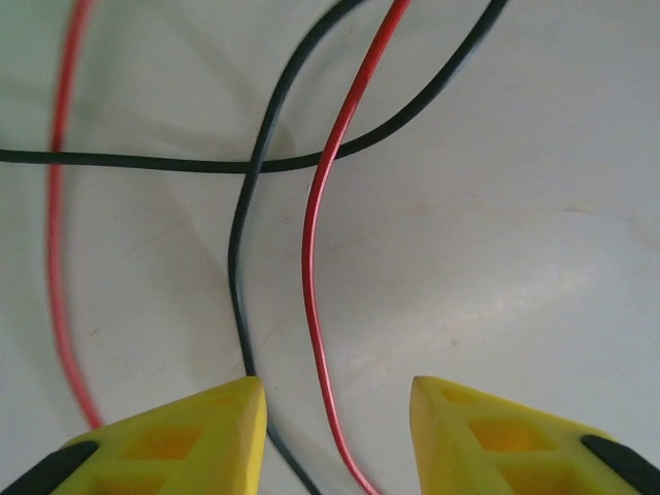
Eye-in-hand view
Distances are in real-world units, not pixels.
A straight line from the spot at <137, 158> to the spot at <381, 332> would be 8.8 centimeters long.
Comparing the spot at <381, 332> with the spot at <501, 41>, the nearer to the camera is the spot at <501, 41>.
By my estimate, the spot at <586, 293> is 12.2 centimeters from the camera.
